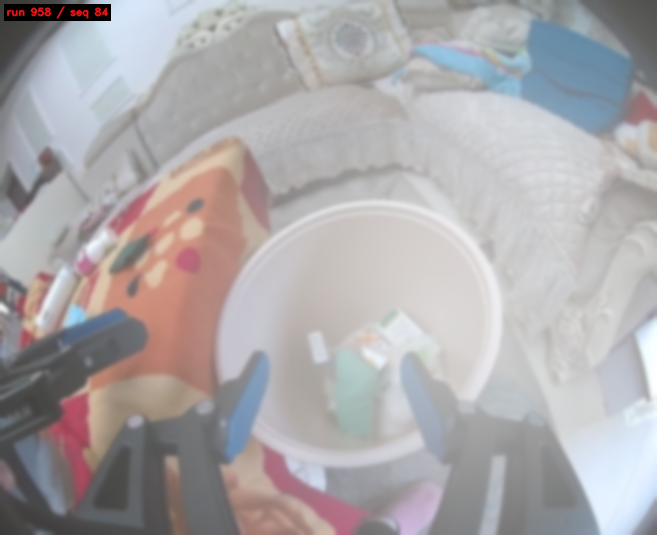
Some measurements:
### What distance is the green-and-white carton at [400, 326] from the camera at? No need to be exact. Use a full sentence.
Along the camera's viewing axis, the green-and-white carton at [400, 326] is 15 in out.

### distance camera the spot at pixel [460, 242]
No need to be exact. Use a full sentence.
The camera sees the spot at pixel [460, 242] at a depth of 8 in.

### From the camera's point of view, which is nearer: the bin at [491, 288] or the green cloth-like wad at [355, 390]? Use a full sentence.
Between the bin at [491, 288] and the green cloth-like wad at [355, 390], the one more in the foreground is the bin.

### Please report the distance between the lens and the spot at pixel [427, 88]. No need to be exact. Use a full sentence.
From the lens, the spot at pixel [427, 88] is about 25 in away.

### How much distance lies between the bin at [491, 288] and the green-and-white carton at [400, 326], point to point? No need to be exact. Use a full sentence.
The distance separating the bin at [491, 288] and the green-and-white carton at [400, 326] is roughly 9 in.

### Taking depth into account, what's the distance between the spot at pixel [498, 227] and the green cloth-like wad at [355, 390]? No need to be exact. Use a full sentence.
The actual distance between the spot at pixel [498, 227] and the green cloth-like wad at [355, 390] is close to 20 in.

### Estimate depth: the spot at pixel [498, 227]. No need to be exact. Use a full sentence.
The estimated depth of the spot at pixel [498, 227] from the camera is 19 in.

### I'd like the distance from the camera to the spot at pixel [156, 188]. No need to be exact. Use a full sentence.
Measured from the camera, the spot at pixel [156, 188] is 17 in away.

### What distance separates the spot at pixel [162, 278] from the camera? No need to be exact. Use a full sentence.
The distance between the lens and the spot at pixel [162, 278] is 8 in.

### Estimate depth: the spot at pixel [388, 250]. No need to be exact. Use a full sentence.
In camera coordinates, the spot at pixel [388, 250] has a depth of 12 in.

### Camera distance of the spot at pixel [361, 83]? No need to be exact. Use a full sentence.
The distance from the camera to the spot at pixel [361, 83] is 39 in.

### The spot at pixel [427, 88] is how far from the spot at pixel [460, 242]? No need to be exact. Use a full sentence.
distance from the spot at pixel [460, 242] to the spot at pixel [427, 88] is roughly 32 in

